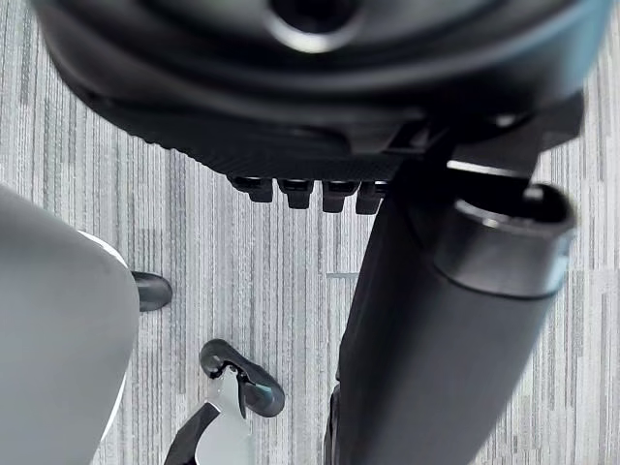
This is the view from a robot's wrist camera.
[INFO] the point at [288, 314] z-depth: 58.2 cm
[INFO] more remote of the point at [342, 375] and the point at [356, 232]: the point at [356, 232]
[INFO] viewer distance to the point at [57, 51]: 4.3 cm
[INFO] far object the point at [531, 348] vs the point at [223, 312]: the point at [223, 312]
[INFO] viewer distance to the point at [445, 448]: 5.3 cm
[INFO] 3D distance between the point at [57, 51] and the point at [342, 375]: 7.8 cm
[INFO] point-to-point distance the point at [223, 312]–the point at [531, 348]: 56.7 cm
